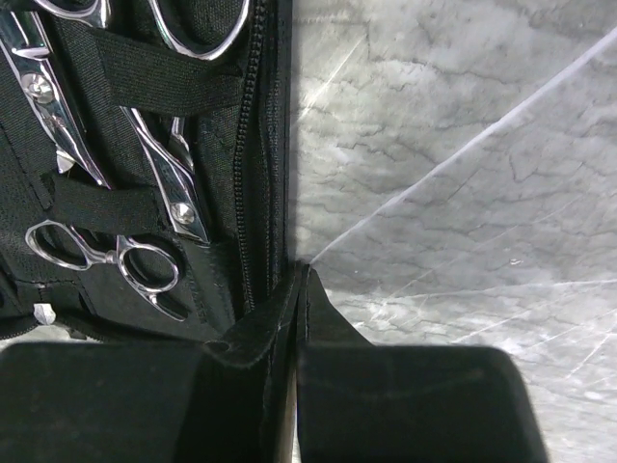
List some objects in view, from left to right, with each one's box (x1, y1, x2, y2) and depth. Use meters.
black zippered case: [0, 0, 291, 341], 0.101 m
silver metal scissors: [0, 12, 186, 321], 0.094 m
silver metal scissors: [35, 0, 251, 246], 0.111 m

